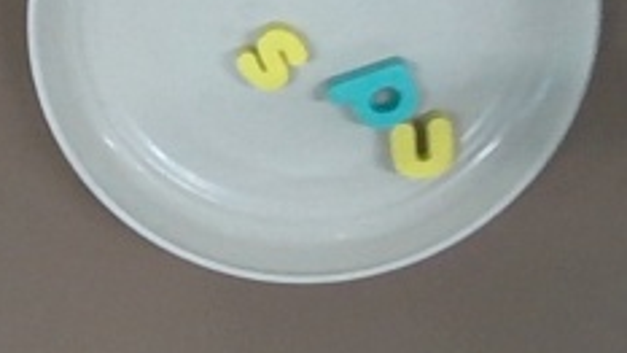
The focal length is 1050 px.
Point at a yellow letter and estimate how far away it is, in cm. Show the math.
Pixel: (275, 55)
Endpoints: (248, 82), (298, 32)
Size in the image = sqrt((298 - 248)^2 + (82 - 32)^2) = 71 px
True size ≈ 2.6 cm
Distance from the camera = focal length * true size / size in the image = 1050 * 2.6 / 71 = 38.5 cm
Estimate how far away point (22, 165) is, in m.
0.402
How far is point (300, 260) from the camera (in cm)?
40.4
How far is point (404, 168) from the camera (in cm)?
39.9
